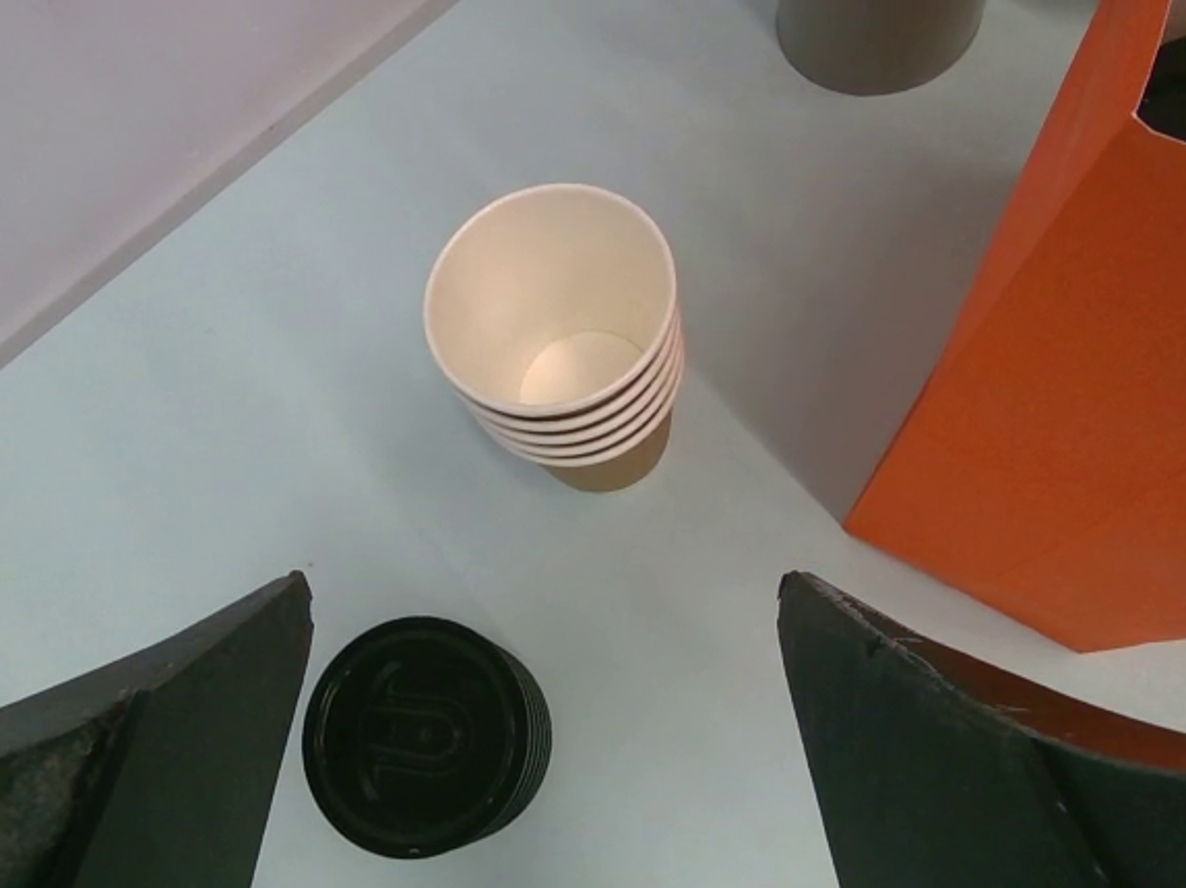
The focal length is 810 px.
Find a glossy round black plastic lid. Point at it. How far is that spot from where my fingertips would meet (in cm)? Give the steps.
Where the fingertips would meet: pixel (540, 597), depth: about 14.9 cm
Glossy round black plastic lid: pixel (426, 721), depth: about 32.0 cm
Forward = object depth - fingertip depth = 32.0 - 14.9 = 17.1 cm
Right of the fingertips: about -4.7 cm
Down from the fingertips: about 7.0 cm
Total distance = sqrt(forward^2 + right^2 + down^2) = sqrt(17.1^2 + (-4.7)^2 + 7.0^2) = 19.1 cm
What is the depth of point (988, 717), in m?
0.082
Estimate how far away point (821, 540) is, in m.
0.370
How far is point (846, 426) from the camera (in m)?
0.382
